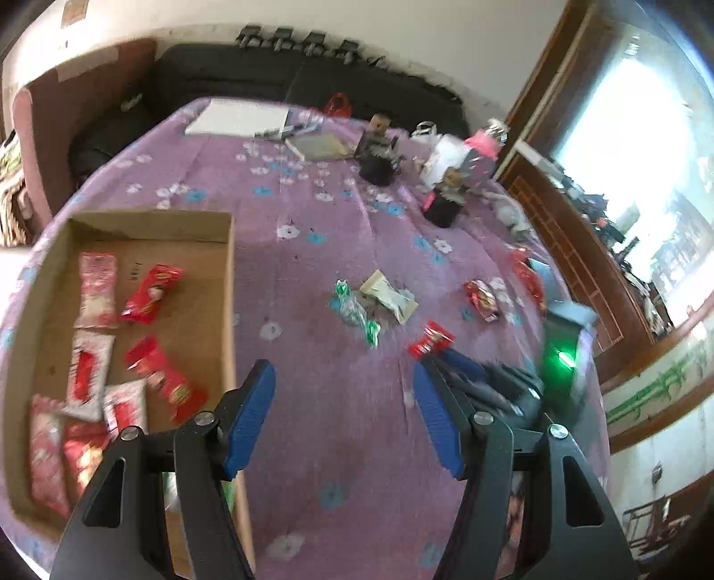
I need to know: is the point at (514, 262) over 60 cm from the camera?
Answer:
no
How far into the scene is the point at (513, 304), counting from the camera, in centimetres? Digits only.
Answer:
36.5
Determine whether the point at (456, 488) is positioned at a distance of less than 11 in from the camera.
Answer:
yes
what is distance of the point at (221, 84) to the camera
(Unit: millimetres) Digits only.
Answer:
1001
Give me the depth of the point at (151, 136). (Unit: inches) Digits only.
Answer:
13.6
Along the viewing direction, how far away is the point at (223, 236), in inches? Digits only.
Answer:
10.1
